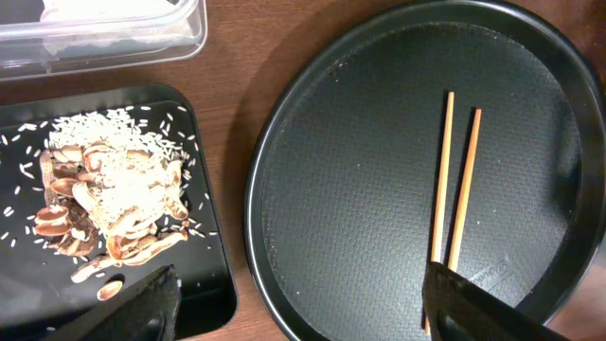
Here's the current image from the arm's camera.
State the distance between the gripper fingertips and the black tray @ x=43, y=299.
Roughly 26.5 cm.
